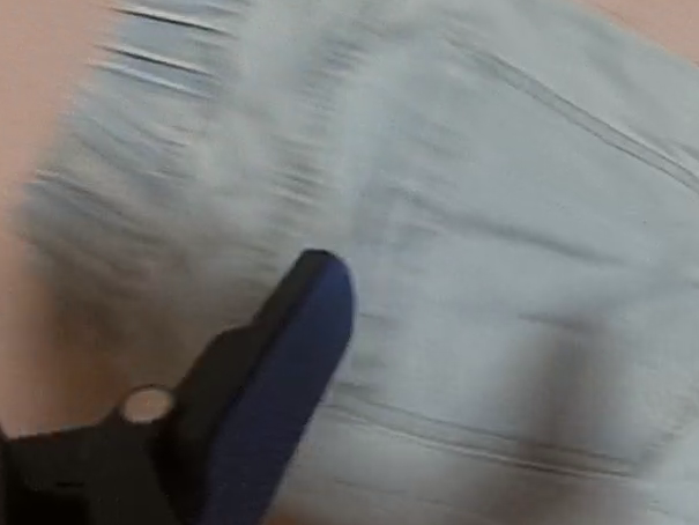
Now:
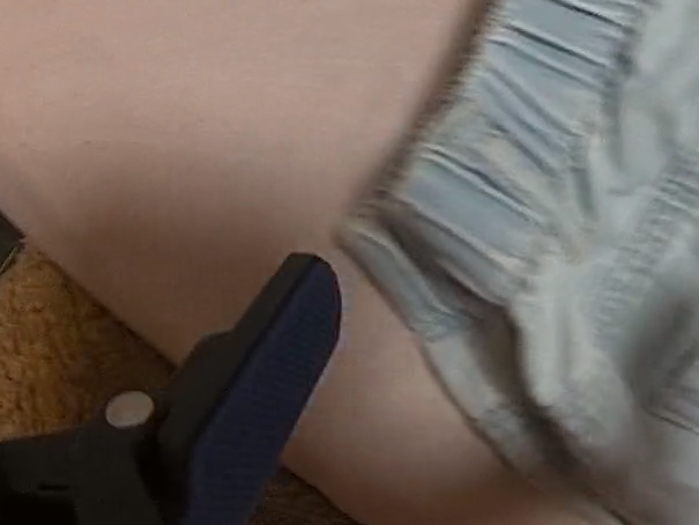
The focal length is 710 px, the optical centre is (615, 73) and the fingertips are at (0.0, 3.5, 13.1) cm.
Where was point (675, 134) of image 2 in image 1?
[276, 129]
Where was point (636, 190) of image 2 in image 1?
[245, 188]
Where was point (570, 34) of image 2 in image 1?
[164, 46]
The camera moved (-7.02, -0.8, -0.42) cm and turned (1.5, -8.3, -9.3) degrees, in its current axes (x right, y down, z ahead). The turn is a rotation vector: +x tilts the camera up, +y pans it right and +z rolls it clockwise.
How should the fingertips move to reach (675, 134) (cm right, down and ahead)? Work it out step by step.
Same point in image 1: (276, 129)
Lens distortion: too large to triangulate
Depth ≈ 16.8 cm
Right of the camera = (x − centre x) × depth / focal length = (675 − 615) × 16.8 / 710 = 1.4 cm
Down from the camera = (y − centre y) × depth / focal length = (134 − 73) × 16.8 / 710 = 1.4 cm
Offset = (right, down, depth) − fingertips = (1.4, 1.4, 16.8) − (0.0, 3.5, 13.1) = (1.4, -2.1, 3.7) cm
If I closed now, would that point be between the fingertips? no
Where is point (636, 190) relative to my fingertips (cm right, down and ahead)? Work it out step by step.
Same point in image 1: (245, 188)
Lens distortion: too large to triangulate
Depth ≈ 16.1 cm
Right of the camera = (x − centre x) × depth / focal length = (636 − 615) × 16.1 / 710 = 0.5 cm
Down from the camera = (y − centre y) × depth / focal length = (190 − 73) × 16.1 / 710 = 2.7 cm
Offset = (right, down, depth) − fingertips = (0.5, 2.7, 16.1) − (0.0, 3.5, 13.1) = (0.5, -0.8, 3.0) cm
If I closed now, would that point be between the fingertips? no
